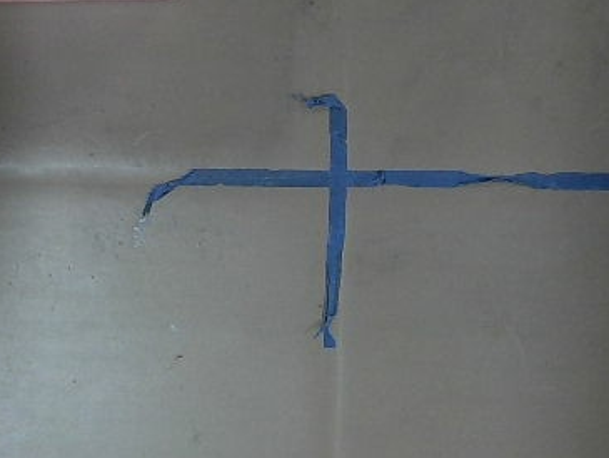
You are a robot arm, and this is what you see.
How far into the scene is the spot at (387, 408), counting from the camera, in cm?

Around 47 centimetres.

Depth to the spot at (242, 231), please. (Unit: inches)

That's 18 inches.

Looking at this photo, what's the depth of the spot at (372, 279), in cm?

The camera is 47 centimetres from the spot at (372, 279).

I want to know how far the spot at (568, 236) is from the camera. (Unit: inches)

I'd estimate 18 inches.

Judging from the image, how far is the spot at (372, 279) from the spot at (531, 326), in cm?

About 10 centimetres, straight-line.

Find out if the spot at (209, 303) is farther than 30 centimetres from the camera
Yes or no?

Yes.

